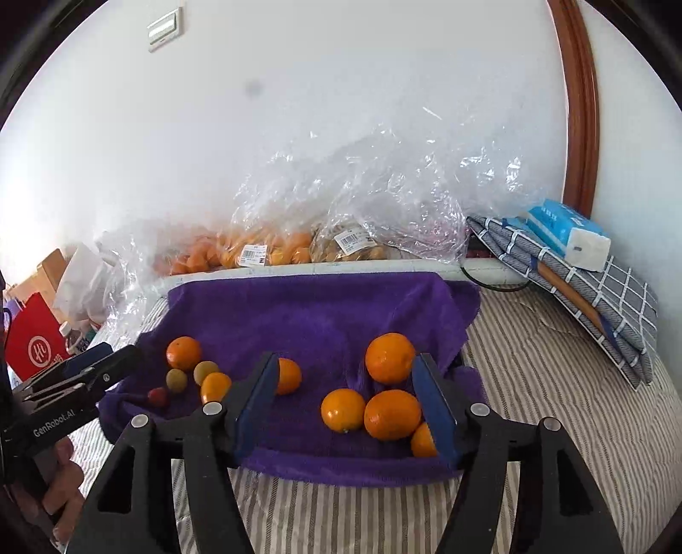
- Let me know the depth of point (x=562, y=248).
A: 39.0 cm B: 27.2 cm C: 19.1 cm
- B
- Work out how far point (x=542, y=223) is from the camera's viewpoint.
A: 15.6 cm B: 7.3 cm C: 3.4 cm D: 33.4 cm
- D
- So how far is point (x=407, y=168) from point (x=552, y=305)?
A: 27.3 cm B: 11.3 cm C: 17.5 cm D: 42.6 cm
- A
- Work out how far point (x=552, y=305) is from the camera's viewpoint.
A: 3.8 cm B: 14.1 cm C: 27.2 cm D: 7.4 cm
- C
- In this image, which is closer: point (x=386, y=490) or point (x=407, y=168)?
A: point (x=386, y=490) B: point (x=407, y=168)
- A
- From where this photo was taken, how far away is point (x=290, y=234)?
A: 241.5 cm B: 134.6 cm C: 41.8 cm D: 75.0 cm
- C
